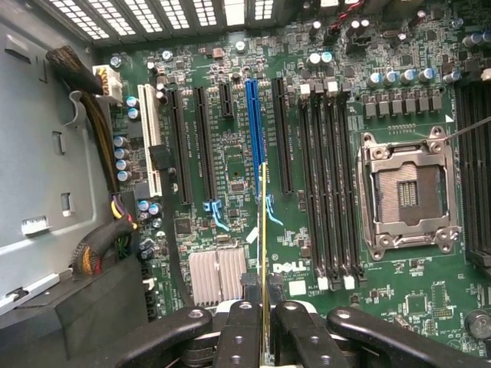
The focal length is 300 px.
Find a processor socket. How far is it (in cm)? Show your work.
Position in the image: (406, 178)
Edge pixels: (403, 142), (412, 246)
Size in the image = √((412 - 403)² + (246 - 142)²) = 104 px
Actual size ≈ 8.3 cm
Depth = focal length × actual size / size in the image = 300 × 8.3 / 104 = 23.9 cm
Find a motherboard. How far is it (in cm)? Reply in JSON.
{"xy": [350, 107], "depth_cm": 23.9}
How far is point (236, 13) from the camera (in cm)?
21.5
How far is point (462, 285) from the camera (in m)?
0.244
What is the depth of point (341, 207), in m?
0.239
